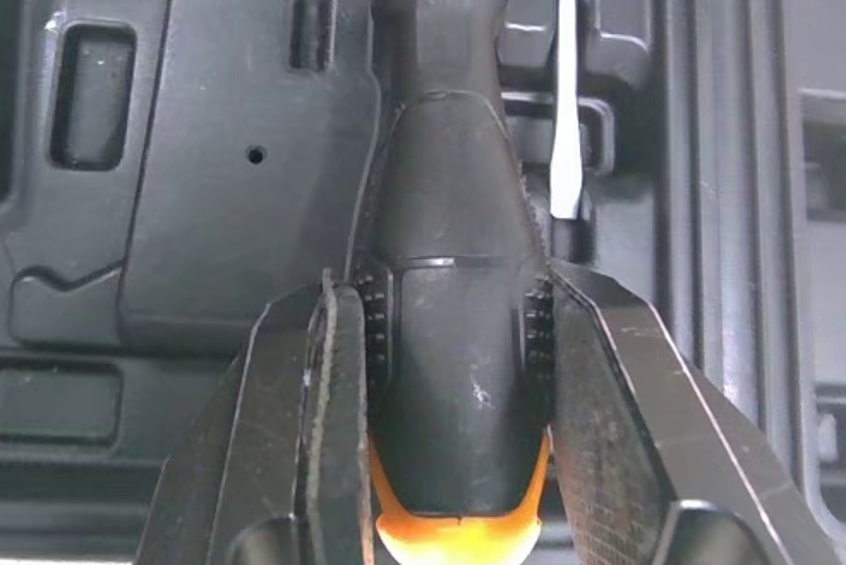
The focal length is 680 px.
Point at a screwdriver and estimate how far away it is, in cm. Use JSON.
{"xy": [452, 285], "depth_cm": 8.4}
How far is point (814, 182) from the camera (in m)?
0.140
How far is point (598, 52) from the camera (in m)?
0.135
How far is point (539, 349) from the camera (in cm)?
8.5
